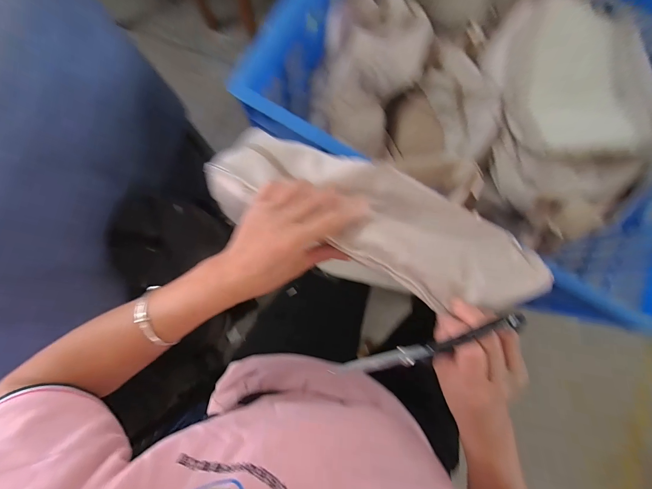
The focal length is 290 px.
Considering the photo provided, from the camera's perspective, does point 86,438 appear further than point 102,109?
No

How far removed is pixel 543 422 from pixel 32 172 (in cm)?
143.8

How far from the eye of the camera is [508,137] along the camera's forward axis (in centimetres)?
52.7

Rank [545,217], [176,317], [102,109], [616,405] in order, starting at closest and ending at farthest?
1. [176,317]
2. [102,109]
3. [545,217]
4. [616,405]

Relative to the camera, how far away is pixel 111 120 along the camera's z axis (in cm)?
46.5

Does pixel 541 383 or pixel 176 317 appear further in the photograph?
pixel 541 383

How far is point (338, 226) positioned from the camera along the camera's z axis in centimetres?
28.5

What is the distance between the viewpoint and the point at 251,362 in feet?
1.447

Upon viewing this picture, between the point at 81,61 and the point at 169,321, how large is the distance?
1.324 ft

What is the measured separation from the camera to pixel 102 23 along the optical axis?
41.7 cm

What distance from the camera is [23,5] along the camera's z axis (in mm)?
337

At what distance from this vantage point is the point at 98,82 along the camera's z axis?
434 mm

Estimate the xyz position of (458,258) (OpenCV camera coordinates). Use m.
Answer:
(0.134, 0.014, 0.292)

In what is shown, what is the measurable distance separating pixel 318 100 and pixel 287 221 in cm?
55.3

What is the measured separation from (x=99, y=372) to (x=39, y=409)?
66 mm

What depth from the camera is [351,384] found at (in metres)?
0.402

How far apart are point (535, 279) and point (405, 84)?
0.413 meters

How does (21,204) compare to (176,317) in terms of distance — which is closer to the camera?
(176,317)

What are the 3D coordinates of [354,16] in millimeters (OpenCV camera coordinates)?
(59, -465, 588)

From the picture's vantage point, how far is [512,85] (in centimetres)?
52.7

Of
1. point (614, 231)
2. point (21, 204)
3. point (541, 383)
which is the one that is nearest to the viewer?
point (21, 204)

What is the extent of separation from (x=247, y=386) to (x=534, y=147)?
0.633 metres

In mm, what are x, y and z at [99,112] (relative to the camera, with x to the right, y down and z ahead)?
(-351, -204, 446)
